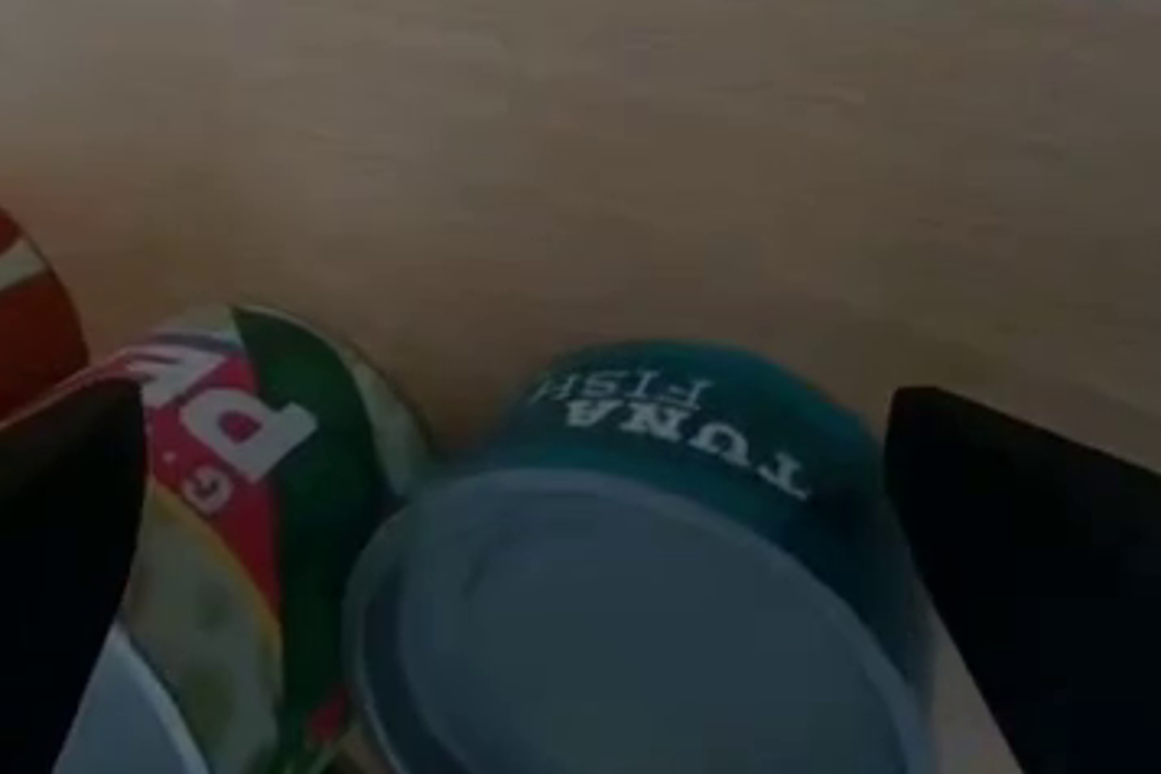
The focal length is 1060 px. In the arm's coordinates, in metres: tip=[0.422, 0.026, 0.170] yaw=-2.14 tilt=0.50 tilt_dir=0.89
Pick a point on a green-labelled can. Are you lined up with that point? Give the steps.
Green-labelled can: at (287, 443)
Spot straight below the gripper: (547, 440)
Offset right in the image ≈ -0.031 m
Offset up in the image ≈ -0.007 m
Image right, in the arm's axes = (cos(yaw), sin(yaw)) = (cos(-2.14), sin(-2.14)) = (-0.539, -0.842)
Image up, in the arm's axes = (-sin(yaw), cos(yaw)) = (0.842, -0.539)
Move = offset right * image right + offset up * image up = -0.031 * (-0.539, -0.842) + (-0.007) * (0.842, -0.539) = (0.011, 0.030) m
Goal = tip + move = (0.422, 0.026) + (0.011, 0.030) = (0.433, 0.056) m
Distance to move = sqrt(0.011^2 + 0.030^2) = 0.032 m
Lined up (within 0.02 m)? 0.032 >= 0.02, so no
